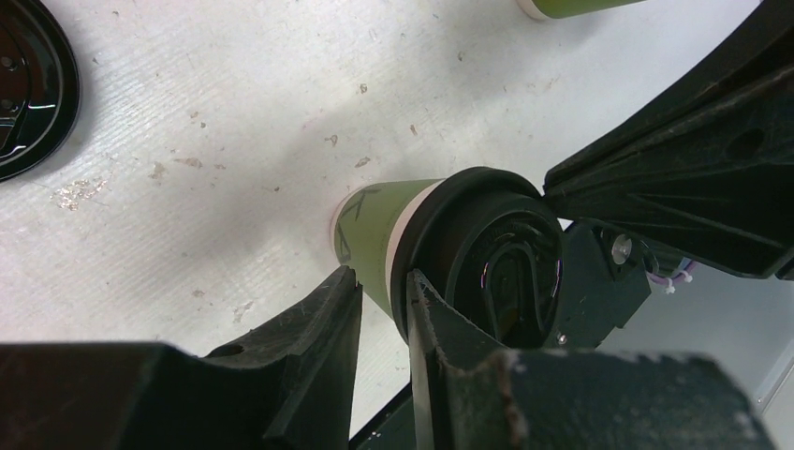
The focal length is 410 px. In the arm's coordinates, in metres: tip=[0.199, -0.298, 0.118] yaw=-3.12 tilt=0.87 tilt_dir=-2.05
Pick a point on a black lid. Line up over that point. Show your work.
Black lid: at (39, 80)
Spot straight below the gripper: (297, 233)
Error right in the image ≈ -0.112 m
Error up in the image ≈ 0.076 m
Image right, in the arm's axes = (cos(yaw), sin(yaw)) = (cos(-3.12), sin(-3.12)) = (-1.000, -0.022)
Image up, in the arm's axes = (-sin(yaw), cos(yaw)) = (0.022, -1.000)
Move = error right × image right + error up × image up = -0.112 × (-1.000, -0.022) + 0.076 × (0.022, -1.000) = (0.114, -0.074) m
Goal = tip + move = (0.199, -0.298) + (0.114, -0.074) = (0.313, -0.372) m
Length of the move = √(0.114² + (-0.074)²) = 0.136 m
Lined up before moving (within 0.02 m)? 0.136 ≥ 0.02, so no
